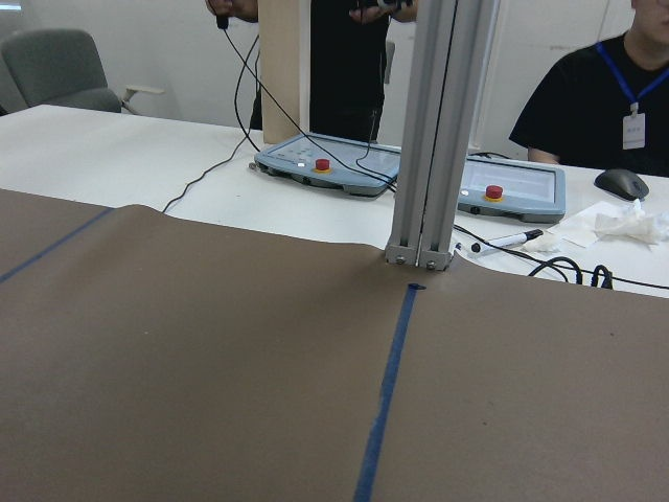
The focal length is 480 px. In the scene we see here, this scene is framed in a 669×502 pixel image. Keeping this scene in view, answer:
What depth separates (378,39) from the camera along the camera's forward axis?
1.42m

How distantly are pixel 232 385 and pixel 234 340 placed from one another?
53 mm

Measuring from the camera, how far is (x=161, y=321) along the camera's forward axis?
1.432ft

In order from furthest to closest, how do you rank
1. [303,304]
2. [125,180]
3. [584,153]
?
[584,153]
[125,180]
[303,304]

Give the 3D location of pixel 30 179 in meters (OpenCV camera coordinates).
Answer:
(-0.601, -0.138, 0.951)

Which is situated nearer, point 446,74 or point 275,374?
point 275,374

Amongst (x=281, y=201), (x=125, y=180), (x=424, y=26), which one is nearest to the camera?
(x=424, y=26)

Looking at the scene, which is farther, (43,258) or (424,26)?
(43,258)

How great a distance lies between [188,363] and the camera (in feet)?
1.29

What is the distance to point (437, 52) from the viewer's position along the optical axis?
1.346 feet

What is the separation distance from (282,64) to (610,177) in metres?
0.74

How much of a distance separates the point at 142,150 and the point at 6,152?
0.29m

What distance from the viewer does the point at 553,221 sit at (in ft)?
2.78

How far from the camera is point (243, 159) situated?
1.09 metres

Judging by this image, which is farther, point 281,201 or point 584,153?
point 584,153

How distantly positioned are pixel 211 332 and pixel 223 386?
0.223 ft

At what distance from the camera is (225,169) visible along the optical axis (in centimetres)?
103.3

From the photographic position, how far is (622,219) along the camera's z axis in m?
0.83

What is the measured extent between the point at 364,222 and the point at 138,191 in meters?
0.44

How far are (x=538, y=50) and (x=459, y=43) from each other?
1983 millimetres

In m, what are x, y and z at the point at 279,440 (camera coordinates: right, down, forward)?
(-0.039, 0.131, 0.332)

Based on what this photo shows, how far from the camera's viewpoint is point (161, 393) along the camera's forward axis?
365mm

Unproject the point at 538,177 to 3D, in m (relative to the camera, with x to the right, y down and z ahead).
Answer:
(0.408, -0.145, 0.971)
